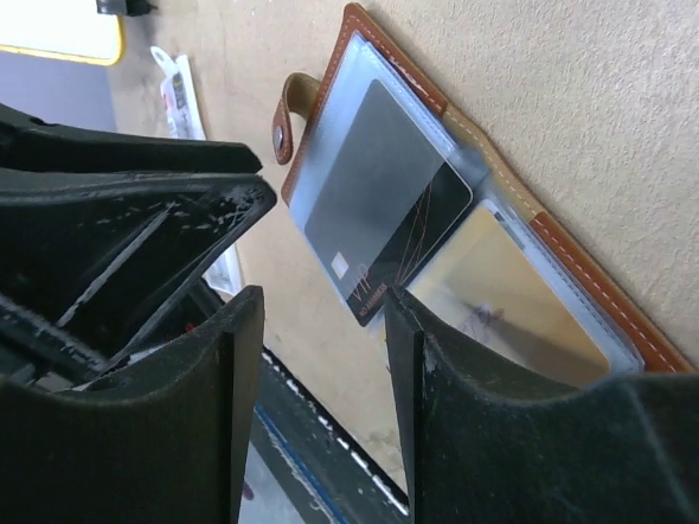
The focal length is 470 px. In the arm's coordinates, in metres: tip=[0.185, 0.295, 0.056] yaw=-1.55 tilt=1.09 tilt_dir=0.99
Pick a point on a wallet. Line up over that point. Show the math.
Wallet: pixel (399, 192)
Going straight down, the gripper lands at: (403, 272)
Error right in the image ≈ -0.001 m
Error up in the image ≈ 0.029 m
Image right, in the arm's axes = (cos(yaw), sin(yaw)) = (cos(-1.55), sin(-1.55)) = (0.021, -1.000)
Image up, in the arm's axes = (-sin(yaw), cos(yaw)) = (1.000, 0.021)
Move = error right × image right + error up × image up = -0.001 × (0.021, -1.000) + 0.029 × (1.000, 0.021) = (0.029, 0.002) m
Goal = tip + move = (0.185, 0.295) + (0.029, 0.002) = (0.214, 0.297) m
Distance to move = √(0.029² + 0.002²) = 0.029 m
Lined up already (within 0.02 m)? 0.029 ≥ 0.02, so no
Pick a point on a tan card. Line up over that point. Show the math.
Tan card: pixel (479, 283)
Going straight down, the gripper lands at: (403, 272)
Error right in the image ≈ 0.029 m
Error up in the image ≈ 0.005 m (measured in the arm's xy plane; from this camera angle, the point appears below the landing spot)
Image right, in the arm's axes = (cos(yaw), sin(yaw)) = (cos(-1.55), sin(-1.55)) = (0.021, -1.000)
Image up, in the arm's axes = (-sin(yaw), cos(yaw)) = (1.000, 0.021)
Move = error right × image right + error up × image up = 0.029 × (0.021, -1.000) + 0.005 × (1.000, 0.021) = (0.006, -0.029) m
Goal = tip + move = (0.185, 0.295) + (0.006, -0.029) = (0.191, 0.266) m
Distance to move = √(0.006² + (-0.029)²) = 0.030 m
Lined up already (within 0.02 m)? 0.030 ≥ 0.02, so no
